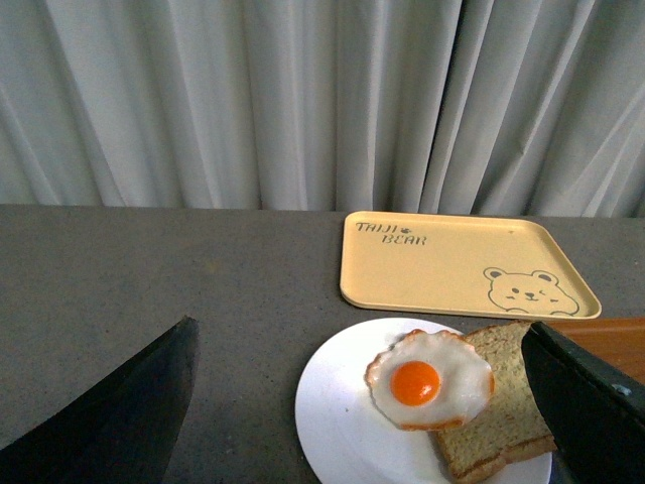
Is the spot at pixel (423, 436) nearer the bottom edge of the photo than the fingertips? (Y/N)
Y.

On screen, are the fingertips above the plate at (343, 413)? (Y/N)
Y.

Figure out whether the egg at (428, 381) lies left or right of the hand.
Easy: right.

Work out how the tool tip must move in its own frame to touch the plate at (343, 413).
Shift 1.0 centimeters right, 23.3 centimeters down and 15.5 centimeters forward.

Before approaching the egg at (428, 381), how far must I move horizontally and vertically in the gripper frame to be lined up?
The in-plane displacement from the gripper axis to the egg at (428, 381) amounts to 7.9 centimeters right and 19.1 centimeters down.

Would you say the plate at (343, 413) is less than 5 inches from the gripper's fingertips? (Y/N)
N

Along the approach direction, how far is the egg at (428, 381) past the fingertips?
Still 15.3 centimeters.

